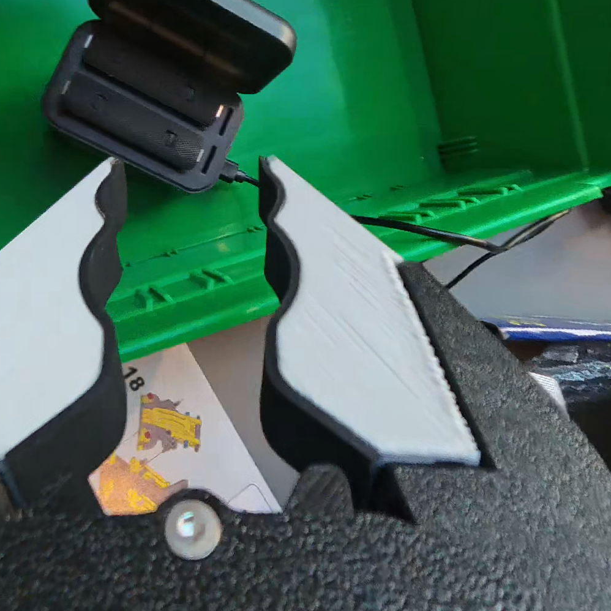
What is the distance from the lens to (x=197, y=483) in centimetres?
26.3

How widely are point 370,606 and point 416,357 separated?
0.04 m

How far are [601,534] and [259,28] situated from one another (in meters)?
0.15

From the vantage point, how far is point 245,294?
16.7 cm

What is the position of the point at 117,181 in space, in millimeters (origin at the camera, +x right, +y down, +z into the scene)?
(-49, -32, 116)

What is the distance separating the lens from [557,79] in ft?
0.81

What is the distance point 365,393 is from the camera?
7.8 cm

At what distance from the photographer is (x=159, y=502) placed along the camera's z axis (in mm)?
255

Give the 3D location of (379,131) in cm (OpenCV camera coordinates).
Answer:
(3.9, -10.3, 28.7)

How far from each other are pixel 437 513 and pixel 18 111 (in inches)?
8.83

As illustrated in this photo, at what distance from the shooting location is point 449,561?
0.06m

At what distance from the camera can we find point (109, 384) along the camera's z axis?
0.07 meters

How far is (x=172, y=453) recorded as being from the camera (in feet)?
0.84

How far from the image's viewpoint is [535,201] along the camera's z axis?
0.700 feet

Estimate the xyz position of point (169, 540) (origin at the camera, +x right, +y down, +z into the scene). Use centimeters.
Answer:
(-1.5, 2.4, 5.5)
